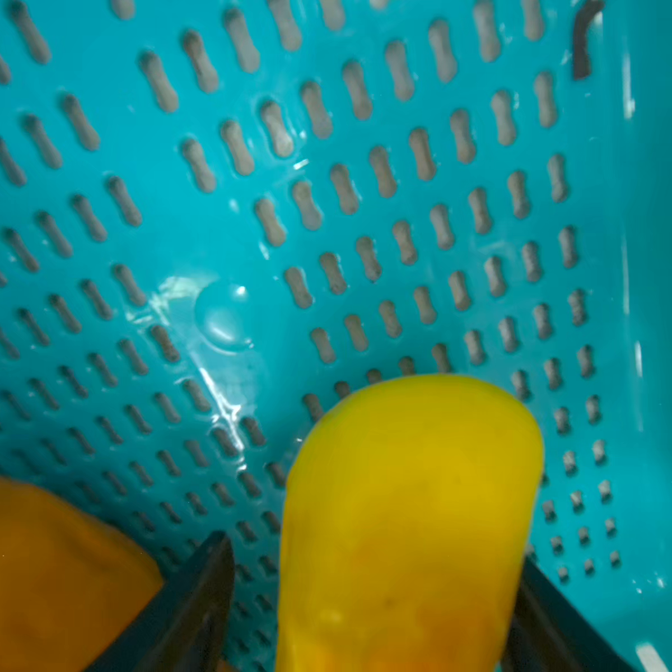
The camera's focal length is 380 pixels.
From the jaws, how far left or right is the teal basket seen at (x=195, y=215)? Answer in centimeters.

The TCP must translate sideways to align with the teal basket seen at (x=195, y=215), by 4 centimeters left.

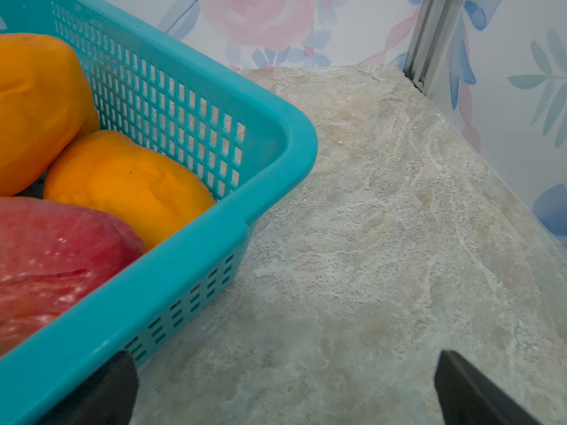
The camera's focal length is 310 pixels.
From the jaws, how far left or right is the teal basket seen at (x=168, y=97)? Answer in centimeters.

The TCP must translate sideways to align with the teal basket seen at (x=168, y=97), by 8 centimeters left.

